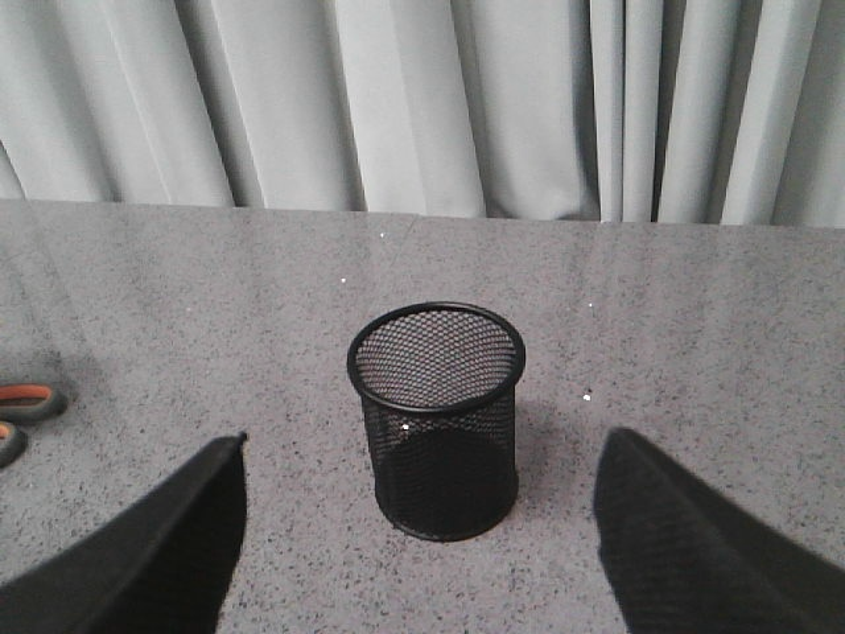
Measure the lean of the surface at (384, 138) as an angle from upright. 2°
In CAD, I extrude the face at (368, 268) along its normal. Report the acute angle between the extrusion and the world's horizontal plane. 90°
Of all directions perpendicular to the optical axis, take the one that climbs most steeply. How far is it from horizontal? 56°
